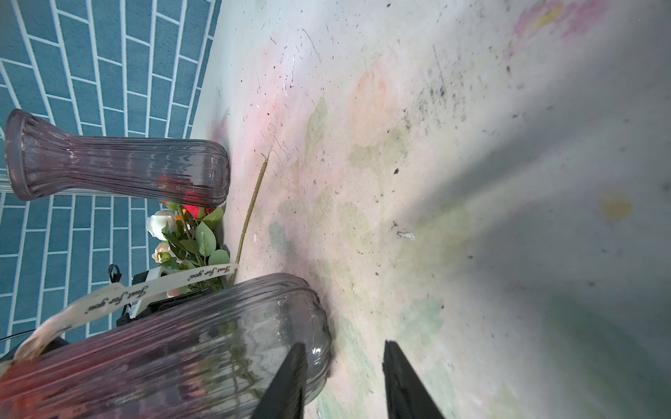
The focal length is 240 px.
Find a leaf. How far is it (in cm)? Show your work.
Position in the image: (206, 240)
Edge pixels: (202, 223), (209, 255)
Apparent size = sqrt((209 - 202)**2 + (255 - 223)**2) = 33 px
Actual size ~ 5.1 cm
Depth = focal length * actual size / apparent size = 240 * 5.1 / 33 = 37.1 cm
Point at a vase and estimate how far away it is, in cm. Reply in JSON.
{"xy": [175, 170], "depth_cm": 34.5}
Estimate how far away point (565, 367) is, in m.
0.09
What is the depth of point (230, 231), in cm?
38.7
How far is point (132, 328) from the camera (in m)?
0.15
